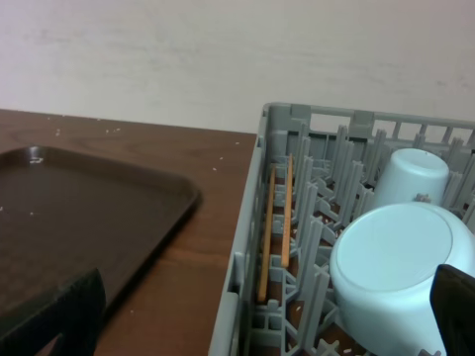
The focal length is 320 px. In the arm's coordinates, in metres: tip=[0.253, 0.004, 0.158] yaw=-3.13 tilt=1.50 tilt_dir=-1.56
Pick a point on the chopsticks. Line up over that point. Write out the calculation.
Chopsticks: at (286, 227)
Spot straight below the gripper: below the image
Gap right in the image ≈ 0.027 m
Gap up in the image ≈ 0.218 m
Image right, in the arm's axes = (cos(yaw), sin(yaw)) = (cos(-3.13), sin(-3.13)) = (-1.000, -0.012)
Image up, in the arm's axes = (-sin(yaw), cos(yaw)) = (0.012, -1.000)
Move = gap right × image right + gap up × image up = 0.027 × (-1.000, -0.012) + 0.218 × (0.012, -1.000) = (-0.024, -0.218) m
Target = tip + move = (0.253, 0.004) + (-0.024, -0.218) = (0.229, -0.214) m
Distance to move = √((-0.024)² + (-0.218)²) = 0.219 m
Already lined up (within 0.02 m)? 0.219 ≥ 0.02, so no
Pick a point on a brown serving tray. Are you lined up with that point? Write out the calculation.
Brown serving tray: at (45, 227)
Spot straight below the gripper: below the image
Gap right in the image ≈ -0.238 m
Gap up in the image ≈ 0.210 m
Image right, in the arm's axes = (cos(yaw), sin(yaw)) = (cos(-3.13), sin(-3.13)) = (-1.000, -0.012)
Image up, in the arm's axes = (-sin(yaw), cos(yaw)) = (0.012, -1.000)
Move = gap right × image right + gap up × image up = -0.238 × (-1.000, -0.012) + 0.210 × (0.012, -1.000) = (0.241, -0.207) m
Target = tip + move = (0.253, 0.004) + (0.241, -0.207) = (0.494, -0.203) m
Distance to move = √(0.241² + (-0.207)²) = 0.318 m
Lined up (within 0.02 m)? 0.318 ≥ 0.02, so no
